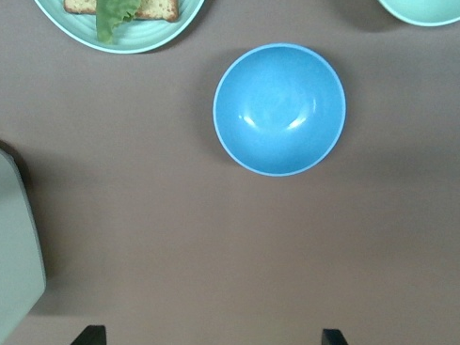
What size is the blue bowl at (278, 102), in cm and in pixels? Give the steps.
Actual size ≈ 13.3 cm
Edges: (279, 43), (279, 175)
Apparent size = 175 - 43 = 132 px
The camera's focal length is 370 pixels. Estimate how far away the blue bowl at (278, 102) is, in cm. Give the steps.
Distance from the camera = focal length · actual size / apparent size = 370 · 13.3 / 132 = 37.3 cm
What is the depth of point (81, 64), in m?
0.414
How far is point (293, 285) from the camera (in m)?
0.536
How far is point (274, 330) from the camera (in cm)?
57.6
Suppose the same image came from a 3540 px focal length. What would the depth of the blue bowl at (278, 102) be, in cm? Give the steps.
Distance from the camera = focal length · actual size / apparent size = 3540 · 13.3 / 132 = 356.7 cm
